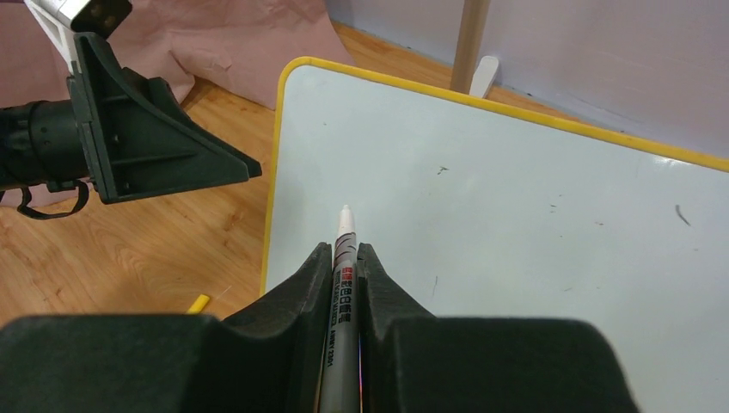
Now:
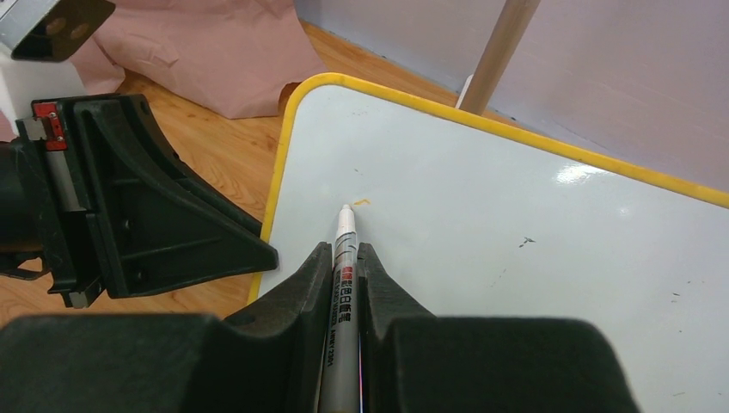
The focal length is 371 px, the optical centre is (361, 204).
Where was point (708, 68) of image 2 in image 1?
[708, 26]
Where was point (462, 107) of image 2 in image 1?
[451, 83]
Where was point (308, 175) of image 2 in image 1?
[293, 131]
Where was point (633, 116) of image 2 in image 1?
[642, 81]
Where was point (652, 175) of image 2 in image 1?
[523, 110]
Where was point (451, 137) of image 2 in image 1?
[382, 95]
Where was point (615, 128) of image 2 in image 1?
[626, 95]
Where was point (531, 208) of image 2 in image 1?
[443, 144]
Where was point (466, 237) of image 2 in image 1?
[401, 169]
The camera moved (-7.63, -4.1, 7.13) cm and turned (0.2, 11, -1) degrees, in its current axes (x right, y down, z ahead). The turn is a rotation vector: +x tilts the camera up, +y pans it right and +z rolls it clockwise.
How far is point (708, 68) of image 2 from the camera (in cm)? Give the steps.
Same point in image 1: (708, 26)
Lens distortion: small
Without the rotation = (708, 26) rotated by (-0.2, -11, 1) degrees = (596, 57)
Parallax in x = 596 - 708 = -112 px
Pixels from centre = 596 - 361 = 235 px
Depth = (focal length * move right - pixels from centre * move ahead) / parallax = (371 * (-7.63) - 235 * 7.13) / (-112) = (-2830.73 - 1675.55) / (-112) = -4506.28 / (-112) = 40.2 cm
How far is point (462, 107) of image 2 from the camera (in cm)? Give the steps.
Same point in image 1: (451, 83)
Lens distortion: small
Without the rotation = (451, 83) rotated by (-0.2, -11, 1) degrees = (380, 89)
Parallax in x = 380 - 462 = -82 px
Pixels from centre = 380 - 361 = 19 px
Depth = (focal length * move right - pixels from centre * move ahead) / parallax = (371 * (-7.63) - 19 * 7.13) / (-82) = (-2830.73 - 135.47) / (-82) = -2966.2 / (-82) = 36.2 cm
